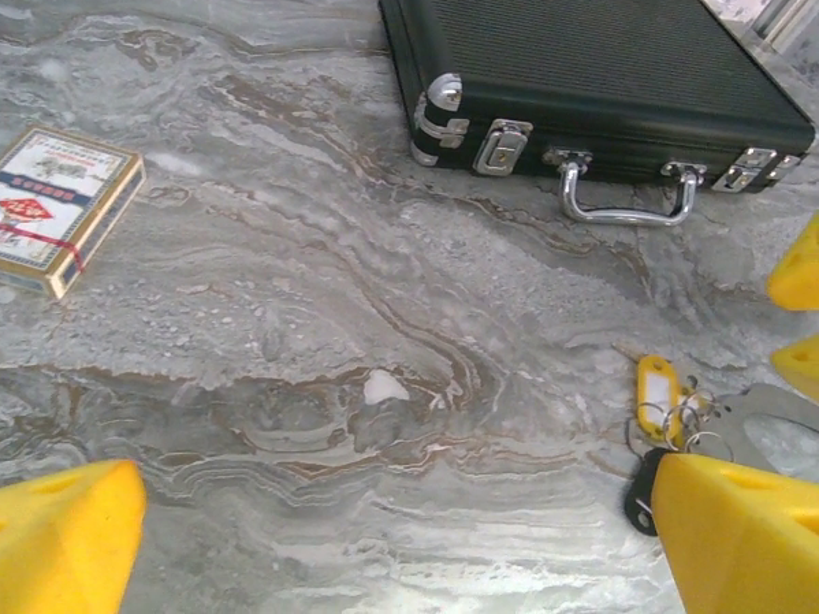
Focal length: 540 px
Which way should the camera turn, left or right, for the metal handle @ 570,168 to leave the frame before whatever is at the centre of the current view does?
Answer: left
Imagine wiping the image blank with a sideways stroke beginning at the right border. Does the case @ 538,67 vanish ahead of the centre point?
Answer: yes
